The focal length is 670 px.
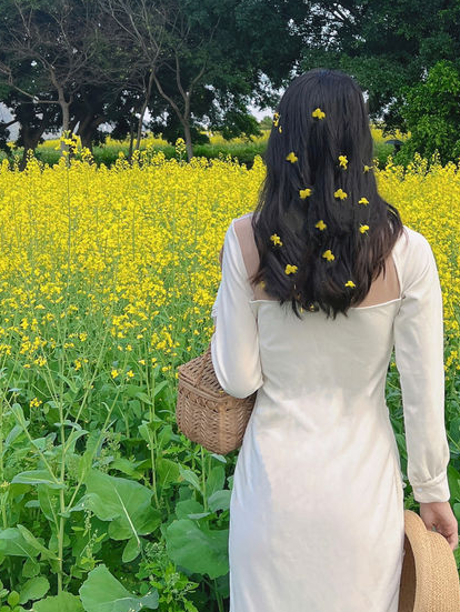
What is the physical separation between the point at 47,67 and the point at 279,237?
2561 centimetres

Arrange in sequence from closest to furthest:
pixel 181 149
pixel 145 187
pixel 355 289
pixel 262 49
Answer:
pixel 355 289
pixel 145 187
pixel 262 49
pixel 181 149

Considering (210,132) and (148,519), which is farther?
(210,132)

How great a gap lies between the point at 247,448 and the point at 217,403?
0.13 meters

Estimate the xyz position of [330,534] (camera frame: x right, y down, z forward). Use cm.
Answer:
(22, 51, 157)

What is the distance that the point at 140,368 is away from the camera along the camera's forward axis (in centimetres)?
326

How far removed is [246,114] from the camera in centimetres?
2694

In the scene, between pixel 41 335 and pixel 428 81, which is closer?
pixel 41 335

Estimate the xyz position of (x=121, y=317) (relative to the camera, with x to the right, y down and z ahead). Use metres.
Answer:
(-0.45, 0.04, 2.76)

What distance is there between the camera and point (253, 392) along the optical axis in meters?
1.64

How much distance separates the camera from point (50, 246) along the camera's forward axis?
409cm

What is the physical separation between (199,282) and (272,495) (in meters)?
2.04

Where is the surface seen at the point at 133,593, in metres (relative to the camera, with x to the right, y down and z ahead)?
(-0.33, 0.99, 2.37)

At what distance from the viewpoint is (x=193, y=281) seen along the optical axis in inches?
144

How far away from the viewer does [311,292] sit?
146 cm

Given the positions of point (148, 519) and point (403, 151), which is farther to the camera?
point (403, 151)

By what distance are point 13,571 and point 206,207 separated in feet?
11.4

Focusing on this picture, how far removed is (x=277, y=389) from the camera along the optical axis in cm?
158

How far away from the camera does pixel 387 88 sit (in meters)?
18.0

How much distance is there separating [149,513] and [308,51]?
20249mm

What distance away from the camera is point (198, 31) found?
23.5 m

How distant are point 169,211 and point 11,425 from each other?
235cm

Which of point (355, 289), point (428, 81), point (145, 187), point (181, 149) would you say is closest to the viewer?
point (355, 289)
